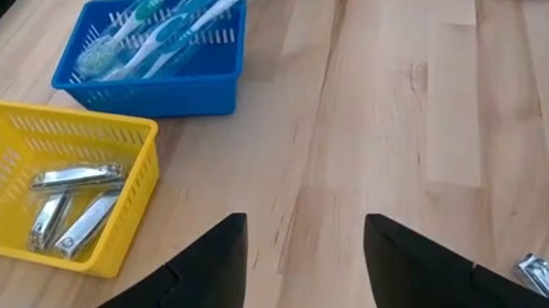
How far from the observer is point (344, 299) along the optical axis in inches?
10.68

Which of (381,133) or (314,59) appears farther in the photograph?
(314,59)

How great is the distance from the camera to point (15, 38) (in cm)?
45.9

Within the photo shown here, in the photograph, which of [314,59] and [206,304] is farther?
[314,59]

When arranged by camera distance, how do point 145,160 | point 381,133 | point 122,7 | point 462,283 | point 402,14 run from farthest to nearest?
point 402,14
point 122,7
point 381,133
point 145,160
point 462,283

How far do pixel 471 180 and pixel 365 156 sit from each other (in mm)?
81

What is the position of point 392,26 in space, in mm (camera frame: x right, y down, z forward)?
(119, -129, 422)

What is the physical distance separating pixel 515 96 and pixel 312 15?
210 mm

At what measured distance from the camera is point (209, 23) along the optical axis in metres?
0.376

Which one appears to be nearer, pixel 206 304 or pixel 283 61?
pixel 206 304

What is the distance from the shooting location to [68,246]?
28.6 centimetres

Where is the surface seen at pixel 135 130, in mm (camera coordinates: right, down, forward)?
(-103, -17, 304)

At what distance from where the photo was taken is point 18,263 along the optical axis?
30.2 centimetres

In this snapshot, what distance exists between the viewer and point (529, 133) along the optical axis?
13.23 inches

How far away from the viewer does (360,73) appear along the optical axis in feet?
1.271

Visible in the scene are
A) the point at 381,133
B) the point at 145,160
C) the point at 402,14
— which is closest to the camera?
the point at 145,160

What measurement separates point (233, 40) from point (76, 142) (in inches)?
6.85

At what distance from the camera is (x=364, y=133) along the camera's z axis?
0.348m

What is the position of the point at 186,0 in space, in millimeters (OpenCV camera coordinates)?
(-79, -137, 370)

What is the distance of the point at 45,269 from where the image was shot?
29.8cm

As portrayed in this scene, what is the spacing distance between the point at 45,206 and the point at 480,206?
12.82 inches

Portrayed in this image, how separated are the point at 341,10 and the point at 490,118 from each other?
0.623 feet

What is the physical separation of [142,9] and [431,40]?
273 mm
